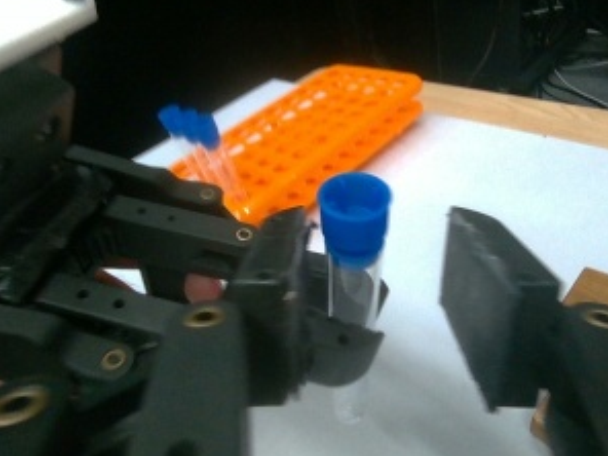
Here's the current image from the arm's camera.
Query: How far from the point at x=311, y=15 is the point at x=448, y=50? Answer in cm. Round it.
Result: 48
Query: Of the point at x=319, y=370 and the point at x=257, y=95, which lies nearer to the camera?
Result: point at x=319, y=370
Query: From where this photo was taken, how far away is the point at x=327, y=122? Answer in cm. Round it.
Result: 40
